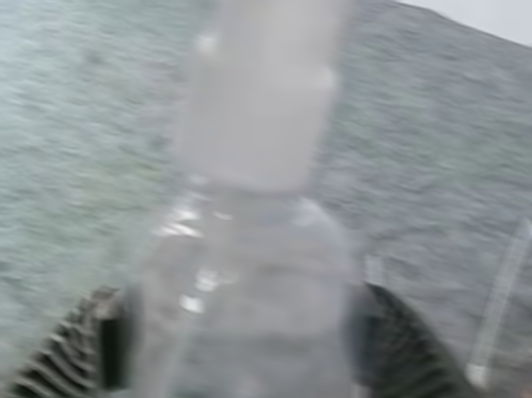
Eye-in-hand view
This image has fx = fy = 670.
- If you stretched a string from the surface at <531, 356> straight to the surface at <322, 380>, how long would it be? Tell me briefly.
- Close to 0.245 m.
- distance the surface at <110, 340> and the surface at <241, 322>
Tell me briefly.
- 0.022 m or so.
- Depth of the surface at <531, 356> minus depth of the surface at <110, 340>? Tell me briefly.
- The gap is 0.219 m.
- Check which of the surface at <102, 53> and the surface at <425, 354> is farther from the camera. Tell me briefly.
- the surface at <102, 53>
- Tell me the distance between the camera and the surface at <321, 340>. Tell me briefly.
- About 0.124 m.
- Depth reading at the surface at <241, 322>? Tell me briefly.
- 0.119 m, roughly.
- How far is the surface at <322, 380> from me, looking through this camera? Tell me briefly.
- That's 0.128 m.
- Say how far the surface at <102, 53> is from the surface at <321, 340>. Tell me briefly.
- The distance is about 0.445 m.
